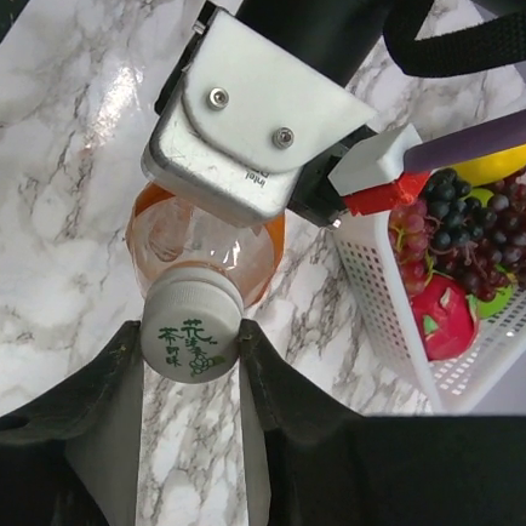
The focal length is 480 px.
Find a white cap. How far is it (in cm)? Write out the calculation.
Position in the image: (192, 316)
Edge pixels: (185, 382), (197, 267)
Size in pixels = sqrt((197 - 185)^2 + (382 - 267)^2) = 116 px
Physical size: about 3.5 cm
Distance from the camera = focal length * physical size / size in pixels = 480 * 3.5 / 116 = 14.5 cm
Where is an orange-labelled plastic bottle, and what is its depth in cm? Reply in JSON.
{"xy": [203, 268], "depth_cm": 14.4}
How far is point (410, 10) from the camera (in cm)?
15.6
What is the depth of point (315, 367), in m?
0.530
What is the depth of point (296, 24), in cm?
17.0
